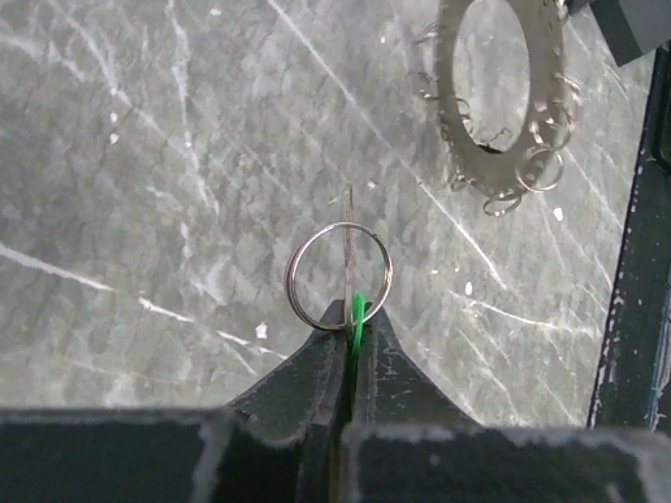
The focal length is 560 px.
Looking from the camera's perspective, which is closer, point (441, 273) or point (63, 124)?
point (63, 124)

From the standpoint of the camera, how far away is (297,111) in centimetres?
33.0

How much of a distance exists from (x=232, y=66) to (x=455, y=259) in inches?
7.10

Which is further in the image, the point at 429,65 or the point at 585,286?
the point at 585,286

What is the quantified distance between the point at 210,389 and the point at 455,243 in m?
0.178

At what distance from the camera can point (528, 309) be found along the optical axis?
15.23 inches

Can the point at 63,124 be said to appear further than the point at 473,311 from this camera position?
No

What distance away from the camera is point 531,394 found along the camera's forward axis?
1.239 ft

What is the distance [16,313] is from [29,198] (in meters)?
0.052

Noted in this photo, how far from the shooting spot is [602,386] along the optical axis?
1.338ft

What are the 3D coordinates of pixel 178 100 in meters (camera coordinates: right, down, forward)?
(-0.081, -0.079, 0.302)

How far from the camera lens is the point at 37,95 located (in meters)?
0.274

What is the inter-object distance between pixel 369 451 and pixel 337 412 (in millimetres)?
51

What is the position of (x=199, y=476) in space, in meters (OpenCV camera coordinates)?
(-0.008, 0.013, 0.033)

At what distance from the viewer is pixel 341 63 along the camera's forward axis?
348 mm

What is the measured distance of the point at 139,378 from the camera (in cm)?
27.6

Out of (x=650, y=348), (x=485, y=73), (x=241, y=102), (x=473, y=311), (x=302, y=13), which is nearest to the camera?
(x=241, y=102)

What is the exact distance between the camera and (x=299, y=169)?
1.070 ft

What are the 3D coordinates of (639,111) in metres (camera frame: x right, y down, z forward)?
(0.269, -0.125, 0.473)

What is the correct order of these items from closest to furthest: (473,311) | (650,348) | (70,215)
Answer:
1. (70,215)
2. (473,311)
3. (650,348)

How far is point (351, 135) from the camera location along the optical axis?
343 mm

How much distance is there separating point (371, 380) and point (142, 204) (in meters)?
0.224

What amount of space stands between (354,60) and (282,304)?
16.0 centimetres
